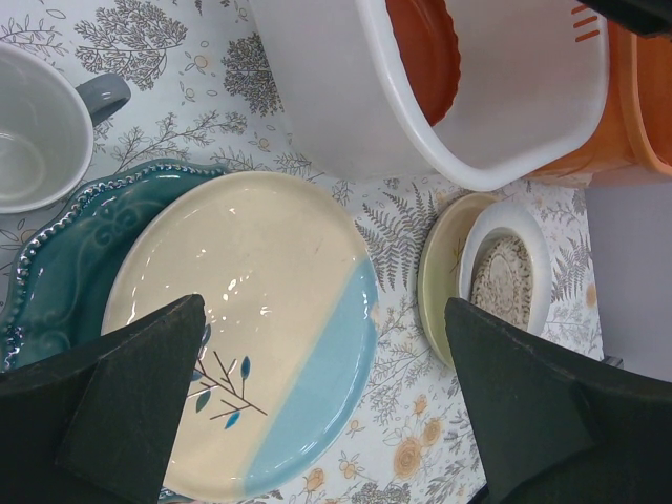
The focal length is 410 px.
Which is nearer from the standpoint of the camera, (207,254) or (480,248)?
(207,254)

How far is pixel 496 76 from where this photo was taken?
1.377 ft

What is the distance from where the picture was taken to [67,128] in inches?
7.50

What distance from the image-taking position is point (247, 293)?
260 millimetres

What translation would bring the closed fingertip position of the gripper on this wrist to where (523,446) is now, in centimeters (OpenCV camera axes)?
(4.5, 2.4, -5.9)

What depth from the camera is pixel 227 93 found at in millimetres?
307

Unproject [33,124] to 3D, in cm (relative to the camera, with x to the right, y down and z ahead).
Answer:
(-15.3, -6.8, 21.1)

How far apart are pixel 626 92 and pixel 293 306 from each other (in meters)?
0.33

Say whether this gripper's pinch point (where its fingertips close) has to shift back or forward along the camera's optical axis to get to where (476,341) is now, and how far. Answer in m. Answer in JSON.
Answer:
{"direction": "back", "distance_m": 0.030}

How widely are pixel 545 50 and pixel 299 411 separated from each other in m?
0.39

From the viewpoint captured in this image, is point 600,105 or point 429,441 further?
point 429,441

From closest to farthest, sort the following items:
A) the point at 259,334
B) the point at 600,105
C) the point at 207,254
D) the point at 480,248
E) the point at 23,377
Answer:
the point at 23,377 < the point at 207,254 < the point at 259,334 < the point at 600,105 < the point at 480,248

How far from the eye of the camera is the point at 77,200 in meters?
0.21

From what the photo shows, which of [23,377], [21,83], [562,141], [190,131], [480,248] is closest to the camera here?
[23,377]

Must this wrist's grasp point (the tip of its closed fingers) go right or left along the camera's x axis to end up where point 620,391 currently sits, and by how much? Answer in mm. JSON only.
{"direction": "right", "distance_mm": 48}

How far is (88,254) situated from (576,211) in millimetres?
688

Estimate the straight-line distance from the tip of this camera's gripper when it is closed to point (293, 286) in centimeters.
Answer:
13.7

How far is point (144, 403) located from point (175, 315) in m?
0.03

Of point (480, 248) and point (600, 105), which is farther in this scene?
point (480, 248)

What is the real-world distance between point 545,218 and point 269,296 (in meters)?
0.48

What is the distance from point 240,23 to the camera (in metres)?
0.31

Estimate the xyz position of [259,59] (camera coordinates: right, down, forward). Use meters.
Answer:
(-0.054, -0.155, 0.323)

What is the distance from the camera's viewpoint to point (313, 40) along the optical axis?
24.1 cm

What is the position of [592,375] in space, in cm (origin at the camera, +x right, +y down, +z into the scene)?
(5.0, 2.3, 7.7)

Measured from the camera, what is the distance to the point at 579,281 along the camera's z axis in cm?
65.7

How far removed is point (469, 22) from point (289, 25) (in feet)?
0.83

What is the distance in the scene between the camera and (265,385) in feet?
0.89
